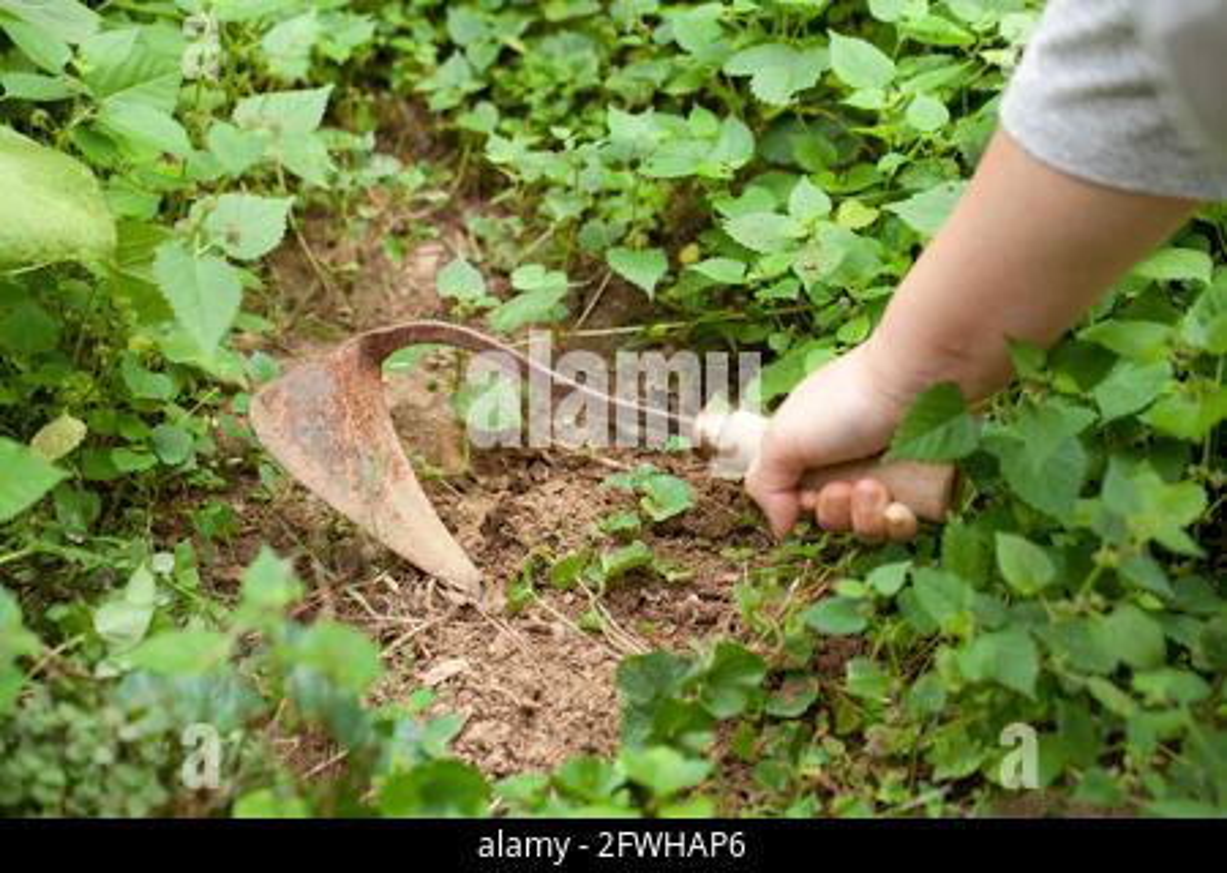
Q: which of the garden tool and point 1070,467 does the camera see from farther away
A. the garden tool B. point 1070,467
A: A
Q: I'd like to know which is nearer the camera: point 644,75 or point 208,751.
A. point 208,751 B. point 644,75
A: A
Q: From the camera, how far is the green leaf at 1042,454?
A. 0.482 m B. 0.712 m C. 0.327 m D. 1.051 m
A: D
